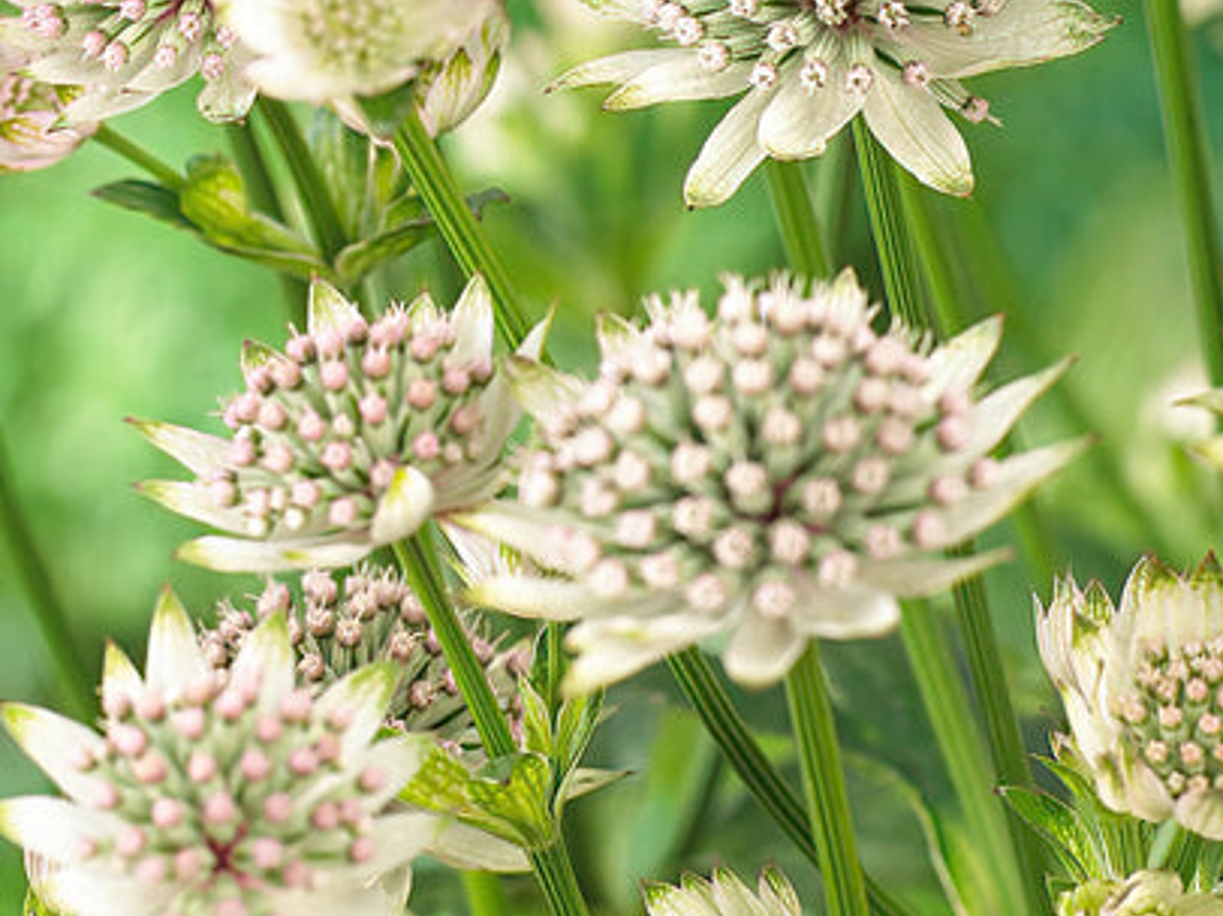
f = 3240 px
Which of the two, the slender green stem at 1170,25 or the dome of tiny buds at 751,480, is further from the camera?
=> The slender green stem
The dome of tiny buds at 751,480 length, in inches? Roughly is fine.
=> Around 1 in
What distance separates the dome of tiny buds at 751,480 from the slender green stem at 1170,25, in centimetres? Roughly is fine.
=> Around 6 cm
